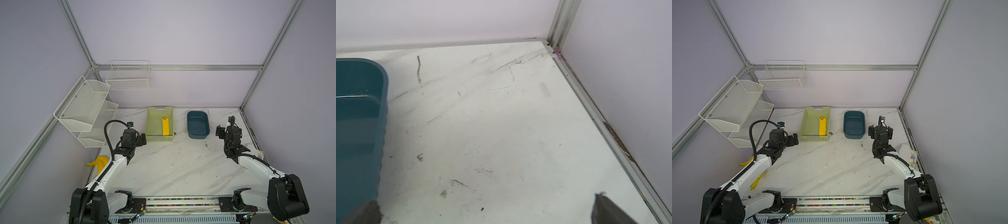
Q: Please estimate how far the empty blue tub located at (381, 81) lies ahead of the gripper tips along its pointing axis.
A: The empty blue tub located at (381, 81): 215 mm.
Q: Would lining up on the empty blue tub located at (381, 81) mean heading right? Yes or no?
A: no
